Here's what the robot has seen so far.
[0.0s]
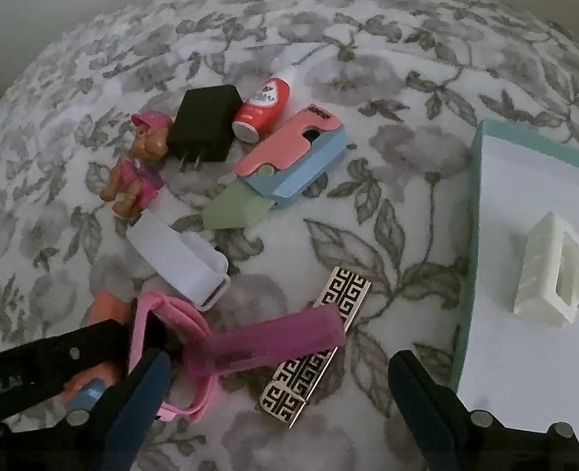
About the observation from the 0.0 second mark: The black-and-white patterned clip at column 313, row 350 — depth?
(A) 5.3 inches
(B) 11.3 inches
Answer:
A
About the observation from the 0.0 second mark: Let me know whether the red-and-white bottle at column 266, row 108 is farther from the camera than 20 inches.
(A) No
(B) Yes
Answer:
A
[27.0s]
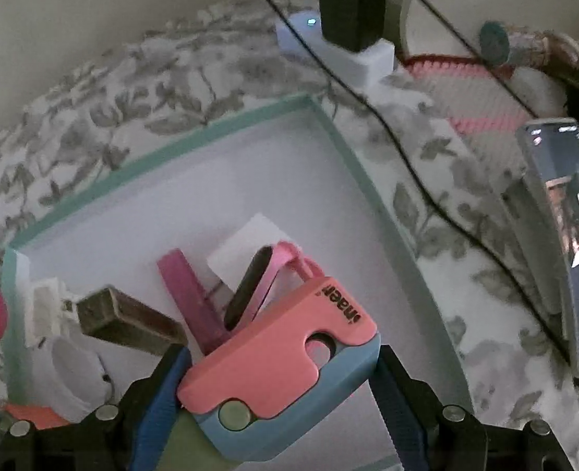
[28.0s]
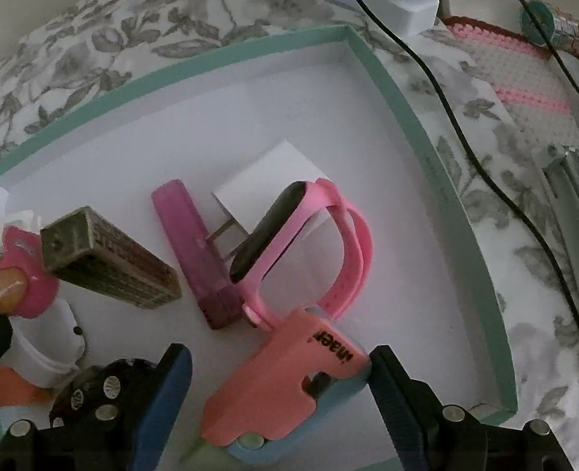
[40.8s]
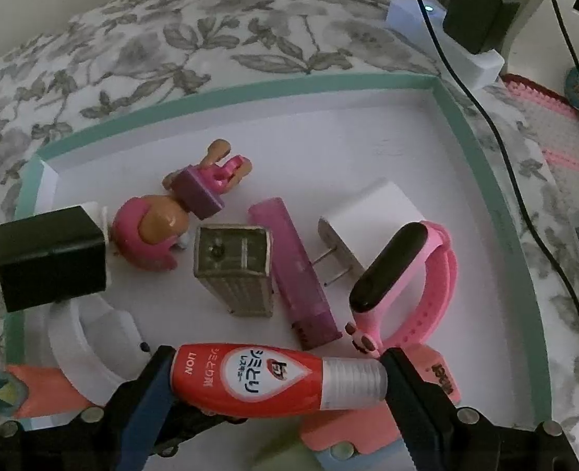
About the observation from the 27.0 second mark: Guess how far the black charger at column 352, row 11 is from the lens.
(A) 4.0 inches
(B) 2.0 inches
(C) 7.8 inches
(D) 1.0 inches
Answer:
C
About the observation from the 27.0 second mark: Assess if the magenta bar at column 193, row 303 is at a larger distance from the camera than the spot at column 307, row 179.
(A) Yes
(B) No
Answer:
B
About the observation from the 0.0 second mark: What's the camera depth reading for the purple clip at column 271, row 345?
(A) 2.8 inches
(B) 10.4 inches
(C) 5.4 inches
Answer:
C
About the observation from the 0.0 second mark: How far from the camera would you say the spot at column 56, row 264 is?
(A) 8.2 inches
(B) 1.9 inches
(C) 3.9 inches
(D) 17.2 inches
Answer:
A
